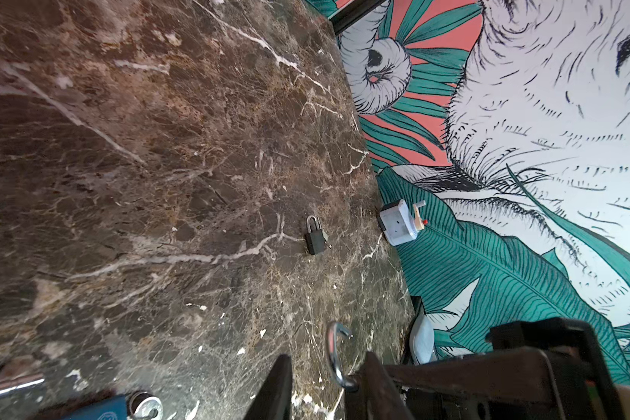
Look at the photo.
Query: What's the straight-line gap from fingertip to the small black padlock? [meters] Just the number.
Result: 0.26
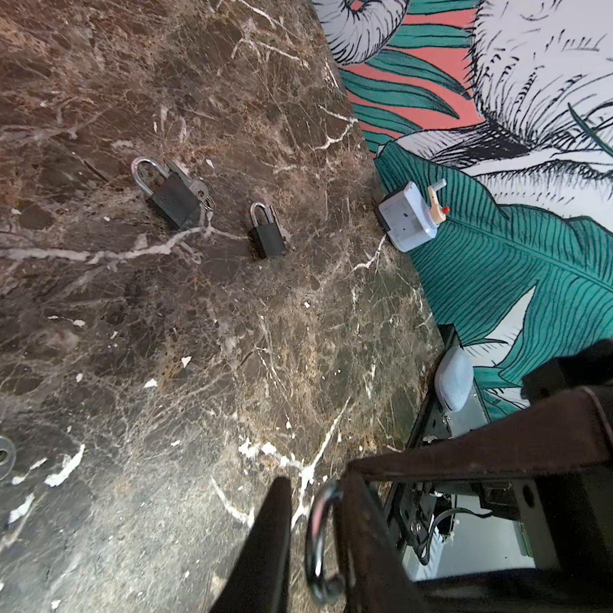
Query: What's the straight-line gap from fingertip to the small black padlock at (266, 235)? [meters] Just the number.
Result: 0.26
